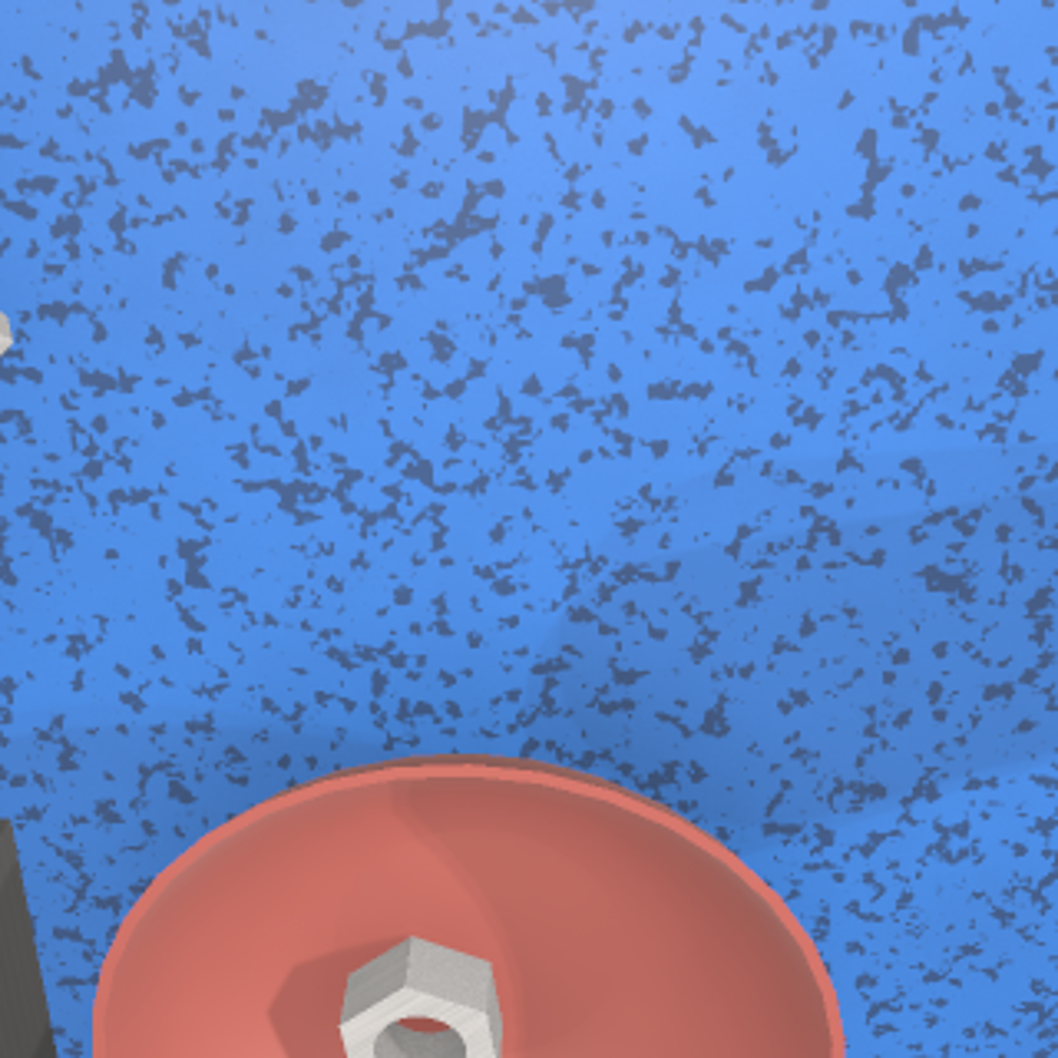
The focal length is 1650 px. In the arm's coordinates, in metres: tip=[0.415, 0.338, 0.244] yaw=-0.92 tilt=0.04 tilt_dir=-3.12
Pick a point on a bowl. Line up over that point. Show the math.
Bowl: pixel (603, 1013)
Where the gripper would land: (617, 180)
Gap right in the image ≈ 0.000 m
Gap up in the image ≈ -0.221 m
Image right, in the arm's axes = (cos(yaw), sin(yaw)) = (cos(-0.92), sin(-0.92)) = (0.606, -0.796)
Image up, in the arm's axes = (-sin(yaw), cos(yaw)) = (0.796, 0.606)
Move = gap right × image right + gap up × image up = 0.000 × (0.606, -0.796) + (-0.221) × (0.796, 0.606) = (-0.176, -0.134) m
New position = tip + move = (0.415, 0.338) + (-0.176, -0.134) = (0.239, 0.204) m
Distance to move = √((-0.176)² + (-0.134)²) = 0.221 m
Lined up already (within 0.02 m)? 0.221 ≥ 0.02, so no
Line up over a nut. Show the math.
Nut: pixel (421, 1056)
Where the gripper would land: (617, 180)
Gap right in the image ≈ -0.049 m
Gap up in the image ≈ -0.228 m
Image right, in the arm's axes = (cos(yaw), sin(yaw)) = (cos(-0.92), sin(-0.92)) = (0.606, -0.796)
Image up, in the arm's axes = (-sin(yaw), cos(yaw)) = (0.796, 0.606)
Move = gap right × image right + gap up × image up = -0.049 × (0.606, -0.796) + (-0.228) × (0.796, 0.606) = (-0.211, -0.099) m
New position = tip + move = (0.415, 0.338) + (-0.211, -0.099) = (0.204, 0.239) m
Distance to move = √((-0.211)² + (-0.099)²) = 0.233 m
Lined up already (within 0.02 m)? 0.233 ≥ 0.02, so no
